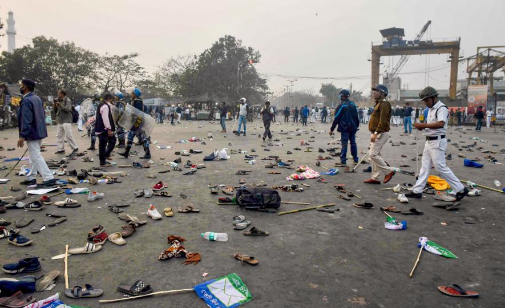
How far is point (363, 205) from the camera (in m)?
5.176
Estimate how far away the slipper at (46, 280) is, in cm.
289.5
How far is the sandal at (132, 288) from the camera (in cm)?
277.7
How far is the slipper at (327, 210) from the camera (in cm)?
501.8
